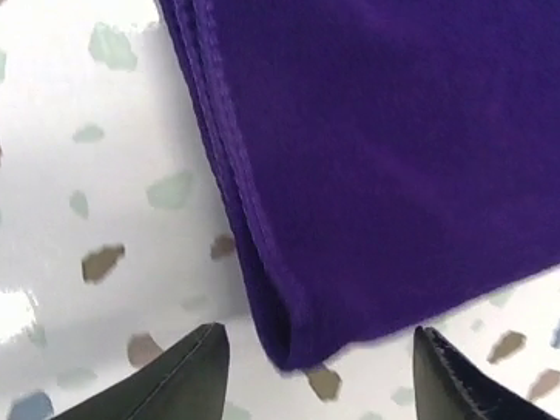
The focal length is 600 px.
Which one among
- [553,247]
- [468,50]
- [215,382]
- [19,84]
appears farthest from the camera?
[553,247]

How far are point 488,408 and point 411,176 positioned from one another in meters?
0.126

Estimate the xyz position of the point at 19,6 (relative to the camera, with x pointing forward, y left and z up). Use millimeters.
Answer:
(178, 72, 56)

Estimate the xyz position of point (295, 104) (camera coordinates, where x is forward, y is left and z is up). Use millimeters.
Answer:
(190, -5, 33)

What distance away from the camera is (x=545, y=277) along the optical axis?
24.2 cm

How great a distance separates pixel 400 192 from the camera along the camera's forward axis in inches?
8.08

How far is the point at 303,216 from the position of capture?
0.195 meters

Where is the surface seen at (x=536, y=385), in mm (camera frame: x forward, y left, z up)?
(251, -113, -77)

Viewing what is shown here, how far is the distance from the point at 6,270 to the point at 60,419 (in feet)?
0.364

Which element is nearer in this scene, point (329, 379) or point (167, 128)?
point (167, 128)

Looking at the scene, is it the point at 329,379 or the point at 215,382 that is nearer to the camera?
the point at 215,382

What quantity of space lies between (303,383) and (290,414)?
0.013m

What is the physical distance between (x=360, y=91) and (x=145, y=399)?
12.9cm

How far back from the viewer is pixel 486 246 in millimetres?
222

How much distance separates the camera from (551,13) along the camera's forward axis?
0.209m

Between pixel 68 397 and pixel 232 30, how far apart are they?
12.7 cm

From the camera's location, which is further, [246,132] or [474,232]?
[474,232]

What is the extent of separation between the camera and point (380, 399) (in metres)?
0.231

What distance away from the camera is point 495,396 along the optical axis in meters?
0.092

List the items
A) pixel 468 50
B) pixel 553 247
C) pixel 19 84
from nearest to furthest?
pixel 19 84 → pixel 468 50 → pixel 553 247

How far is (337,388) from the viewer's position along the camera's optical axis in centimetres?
22.5

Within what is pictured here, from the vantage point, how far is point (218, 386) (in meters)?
0.134
